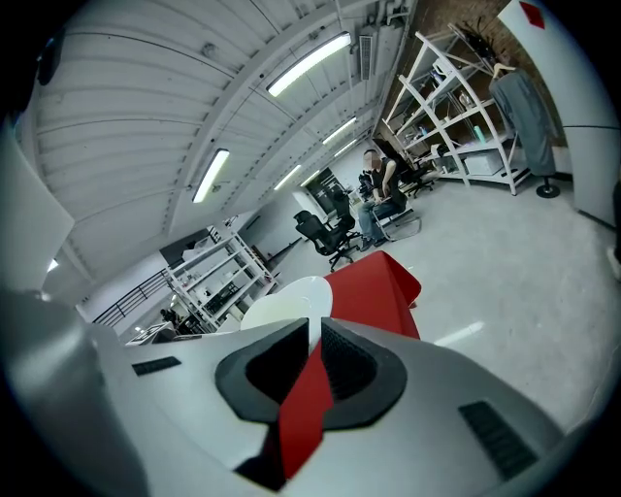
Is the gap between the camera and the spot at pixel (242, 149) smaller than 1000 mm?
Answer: no
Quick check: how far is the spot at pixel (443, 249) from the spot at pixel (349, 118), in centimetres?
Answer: 420.3
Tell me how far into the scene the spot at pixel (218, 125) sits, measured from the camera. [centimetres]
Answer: 128.3
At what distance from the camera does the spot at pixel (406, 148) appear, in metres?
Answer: 2.459
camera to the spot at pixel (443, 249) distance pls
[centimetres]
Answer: 106.4
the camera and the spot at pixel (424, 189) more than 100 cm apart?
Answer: yes
